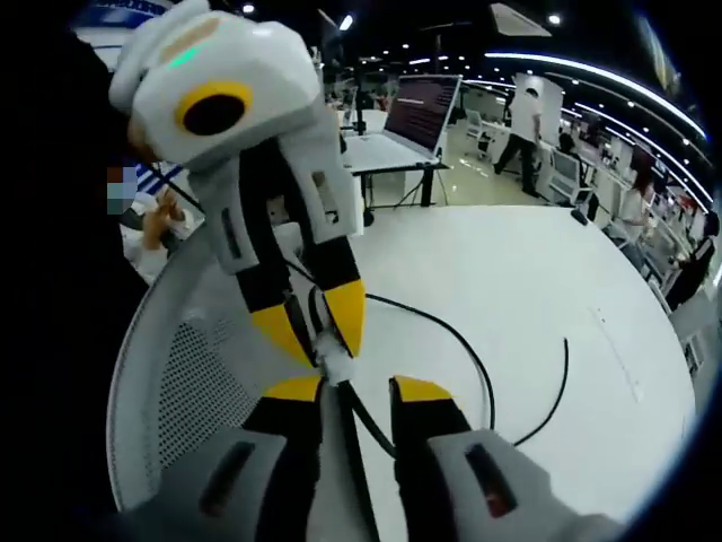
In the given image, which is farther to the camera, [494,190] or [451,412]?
[494,190]

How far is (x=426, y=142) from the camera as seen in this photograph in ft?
1.744

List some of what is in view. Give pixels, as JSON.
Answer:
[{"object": "black cable", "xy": [450, 329]}]

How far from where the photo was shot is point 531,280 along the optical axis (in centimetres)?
43.4

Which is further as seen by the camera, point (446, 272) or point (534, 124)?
point (534, 124)

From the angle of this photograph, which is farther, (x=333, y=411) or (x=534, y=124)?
(x=534, y=124)

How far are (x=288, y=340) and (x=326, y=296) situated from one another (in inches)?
1.32

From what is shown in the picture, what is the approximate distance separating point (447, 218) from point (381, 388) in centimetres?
48.9

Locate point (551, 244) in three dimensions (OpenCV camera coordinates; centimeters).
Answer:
(57.0, -8.8, 54.1)

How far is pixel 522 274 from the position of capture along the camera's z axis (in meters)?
0.448

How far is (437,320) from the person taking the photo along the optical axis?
37.3cm

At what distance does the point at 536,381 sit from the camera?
0.274 metres

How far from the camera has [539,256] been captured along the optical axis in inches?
19.58

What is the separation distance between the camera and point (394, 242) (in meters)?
0.529

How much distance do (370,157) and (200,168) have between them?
52.8 cm

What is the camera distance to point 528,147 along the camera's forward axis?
2.460 m

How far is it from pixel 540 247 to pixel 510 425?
0.504 meters

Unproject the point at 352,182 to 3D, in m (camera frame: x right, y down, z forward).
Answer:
(-0.004, -0.043, 0.107)
